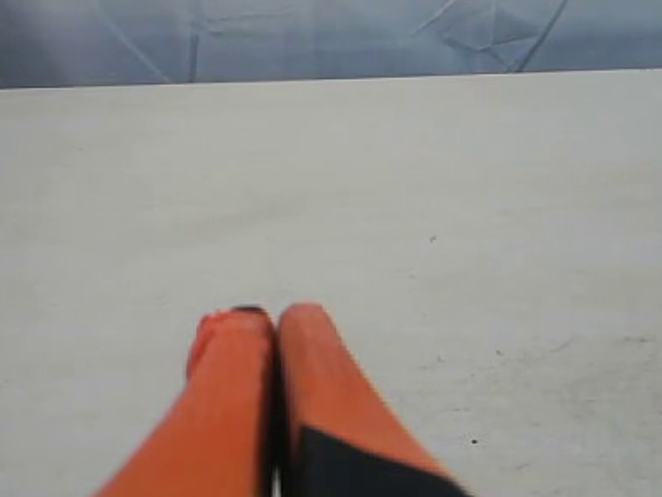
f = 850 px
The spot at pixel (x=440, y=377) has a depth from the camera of 16 inches.
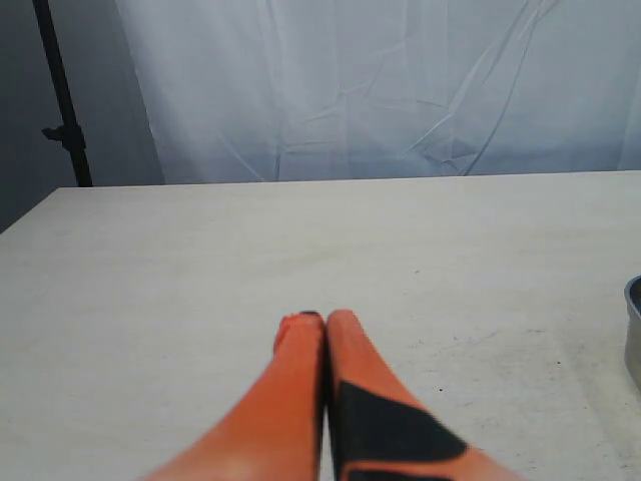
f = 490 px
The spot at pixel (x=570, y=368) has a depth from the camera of 15 inches.
